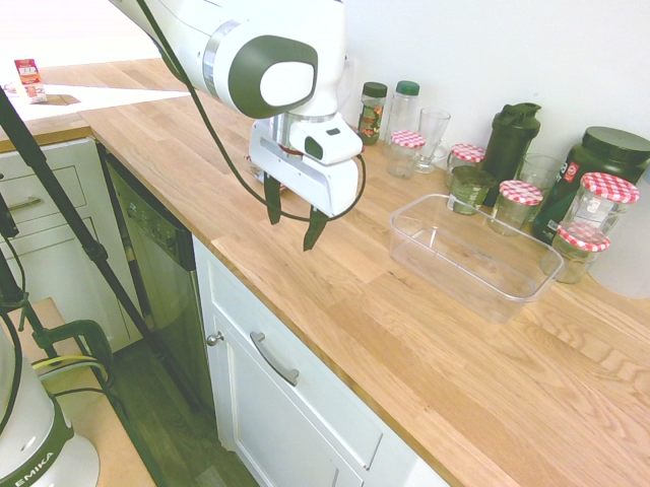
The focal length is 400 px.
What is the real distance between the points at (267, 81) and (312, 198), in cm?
19.3
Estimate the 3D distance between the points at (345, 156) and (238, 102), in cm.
15.2
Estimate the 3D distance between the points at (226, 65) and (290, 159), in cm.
18.7
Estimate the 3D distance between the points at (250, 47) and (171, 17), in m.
0.11
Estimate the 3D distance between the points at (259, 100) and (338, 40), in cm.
12.9
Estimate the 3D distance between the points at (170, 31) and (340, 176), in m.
0.25
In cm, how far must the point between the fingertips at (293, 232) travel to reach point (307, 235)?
5.3
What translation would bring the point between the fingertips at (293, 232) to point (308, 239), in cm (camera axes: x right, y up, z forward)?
2.7, -1.2, -4.4
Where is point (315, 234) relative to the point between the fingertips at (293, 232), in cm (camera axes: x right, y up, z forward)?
3.8, -0.4, -4.5
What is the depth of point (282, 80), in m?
0.41
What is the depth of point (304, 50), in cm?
41.6
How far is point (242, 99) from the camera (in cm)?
40.9
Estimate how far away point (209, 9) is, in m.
0.44
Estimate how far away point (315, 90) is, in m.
0.45
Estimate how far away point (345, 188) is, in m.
0.52
